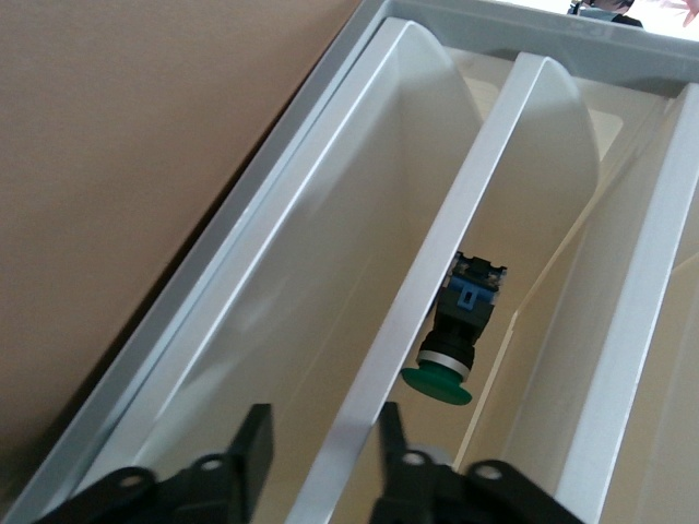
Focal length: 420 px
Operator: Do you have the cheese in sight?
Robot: No
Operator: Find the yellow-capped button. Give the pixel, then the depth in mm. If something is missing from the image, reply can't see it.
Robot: can't see it
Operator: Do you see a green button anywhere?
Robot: Yes
